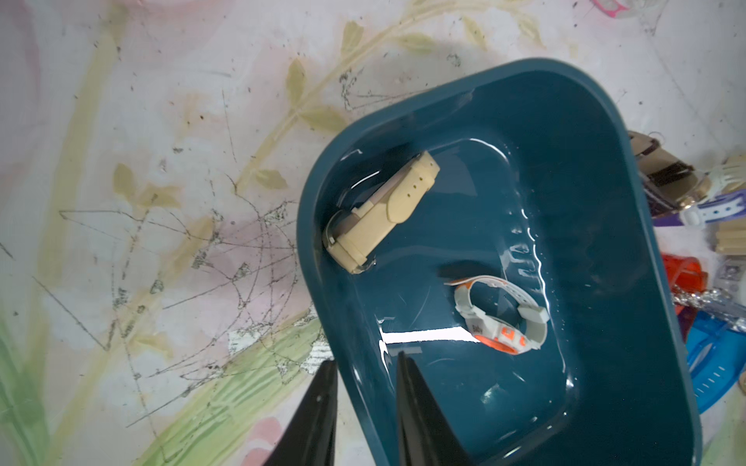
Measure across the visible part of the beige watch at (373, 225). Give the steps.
True size ≈ 7.1 cm
Edge pixels: (334, 258), (438, 172)
Apparent size = √((438 − 334)² + (258 − 172)²) = 135 px
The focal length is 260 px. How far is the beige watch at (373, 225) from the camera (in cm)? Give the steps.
Depth = focal length × true size ÷ apparent size = 260 × 7.1 ÷ 135 = 13.7 cm
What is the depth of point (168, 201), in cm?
15.4
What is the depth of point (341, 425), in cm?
17.5
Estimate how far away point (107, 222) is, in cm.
15.0
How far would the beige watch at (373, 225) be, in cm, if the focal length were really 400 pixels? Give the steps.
Depth = focal length × true size ÷ apparent size = 400 × 7.1 ÷ 135 = 21.0 cm
